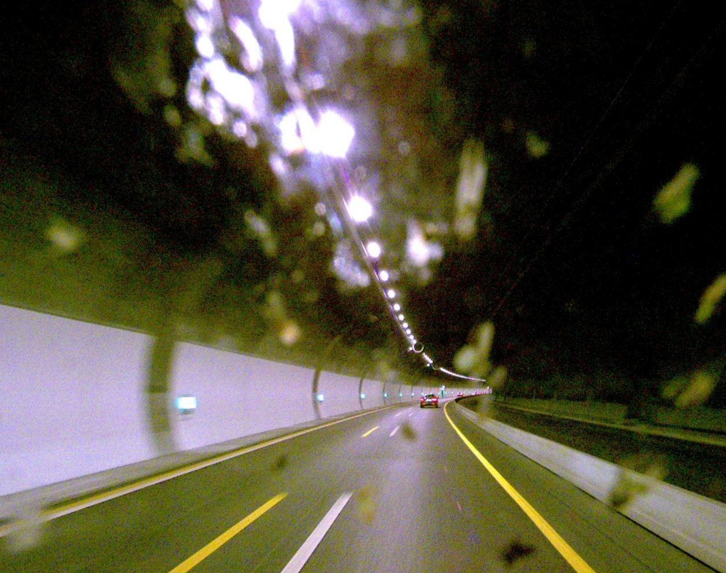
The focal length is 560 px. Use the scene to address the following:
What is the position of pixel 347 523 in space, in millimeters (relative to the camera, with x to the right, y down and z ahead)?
(-188, 2708, 6206)

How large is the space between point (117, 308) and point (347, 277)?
13.9 meters

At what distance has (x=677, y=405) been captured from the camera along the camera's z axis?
20350 millimetres

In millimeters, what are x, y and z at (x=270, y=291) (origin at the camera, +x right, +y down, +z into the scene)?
(-3180, 242, 20152)

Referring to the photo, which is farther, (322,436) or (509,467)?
(322,436)

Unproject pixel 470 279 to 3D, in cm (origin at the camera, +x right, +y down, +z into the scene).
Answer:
(642, -36, 3334)

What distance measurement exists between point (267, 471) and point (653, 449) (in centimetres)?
959

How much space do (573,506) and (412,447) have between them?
8586mm

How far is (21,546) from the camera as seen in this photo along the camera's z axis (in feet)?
18.7

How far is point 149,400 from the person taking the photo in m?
14.4

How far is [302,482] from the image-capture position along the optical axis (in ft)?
30.6

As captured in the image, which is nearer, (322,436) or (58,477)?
(58,477)

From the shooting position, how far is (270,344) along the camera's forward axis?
2372 centimetres

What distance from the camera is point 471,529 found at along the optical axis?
5.78 meters

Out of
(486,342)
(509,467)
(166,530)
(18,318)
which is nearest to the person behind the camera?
(166,530)

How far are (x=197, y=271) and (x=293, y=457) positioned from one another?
5287 mm

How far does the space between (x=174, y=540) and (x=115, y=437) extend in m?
7.56

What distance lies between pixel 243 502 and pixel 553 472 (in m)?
5.53

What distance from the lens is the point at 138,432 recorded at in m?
13.5

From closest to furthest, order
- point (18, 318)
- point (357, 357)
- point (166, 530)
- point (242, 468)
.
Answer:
1. point (166, 530)
2. point (18, 318)
3. point (242, 468)
4. point (357, 357)

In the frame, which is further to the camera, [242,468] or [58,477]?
[242,468]

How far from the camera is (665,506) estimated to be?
16.9ft

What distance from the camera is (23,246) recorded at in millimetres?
9587
